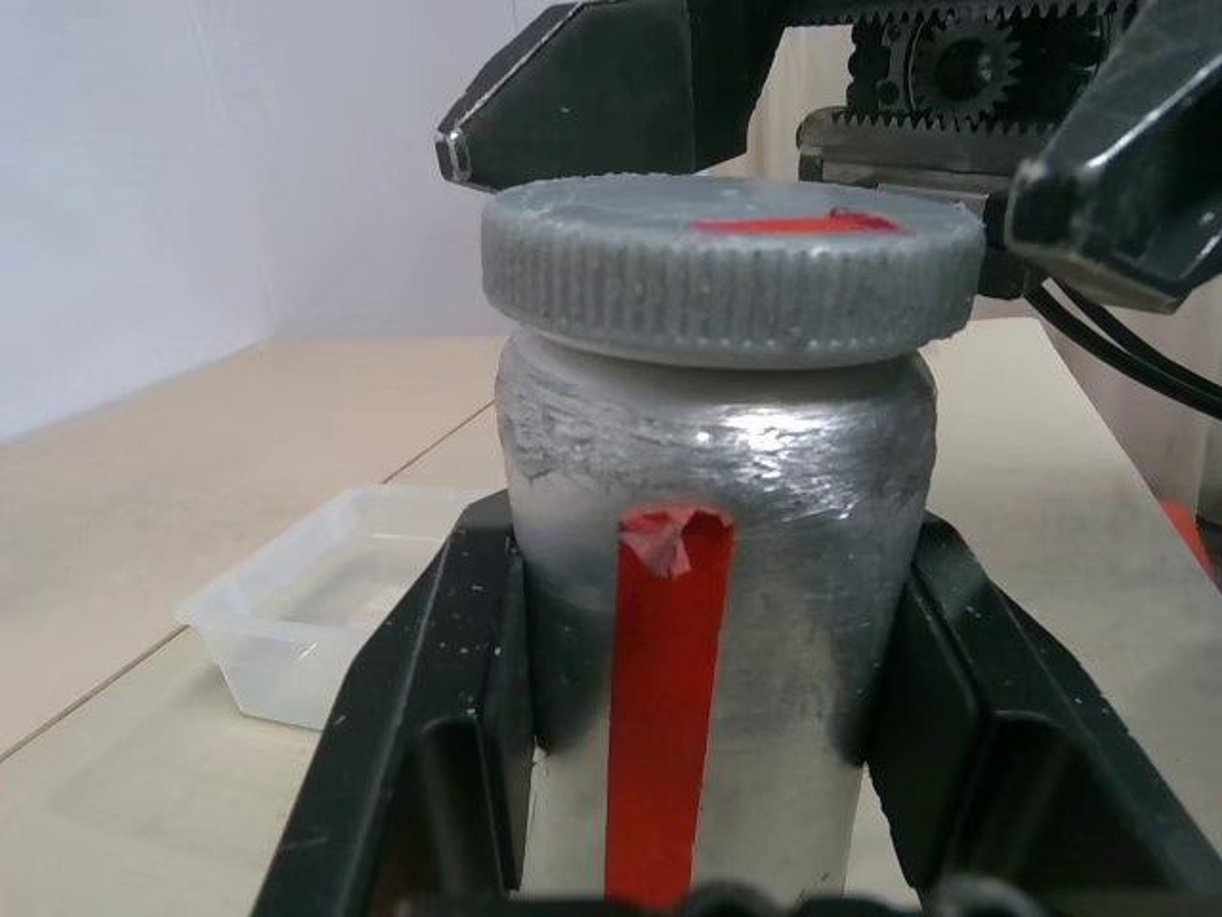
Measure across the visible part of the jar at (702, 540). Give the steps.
Real size ≈ 3.7 cm
Edge pixels: (518, 540), (915, 540)
Apparent size = 915 − 518 = 397 px
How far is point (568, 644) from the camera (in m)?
0.073
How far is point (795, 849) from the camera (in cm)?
7.9
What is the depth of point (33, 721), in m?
0.268
